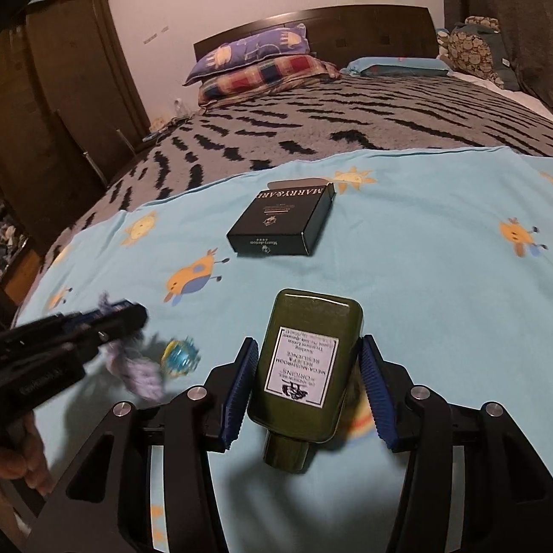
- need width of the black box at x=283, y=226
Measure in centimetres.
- 7.9 centimetres or so.
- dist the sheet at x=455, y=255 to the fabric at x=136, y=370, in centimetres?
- Roughly 22.9 centimetres in a straight line.
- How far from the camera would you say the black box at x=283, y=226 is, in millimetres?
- 198 millimetres, roughly.
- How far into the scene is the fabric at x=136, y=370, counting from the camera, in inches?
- 5.4 inches.
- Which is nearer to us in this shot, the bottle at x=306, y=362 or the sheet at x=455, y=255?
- the bottle
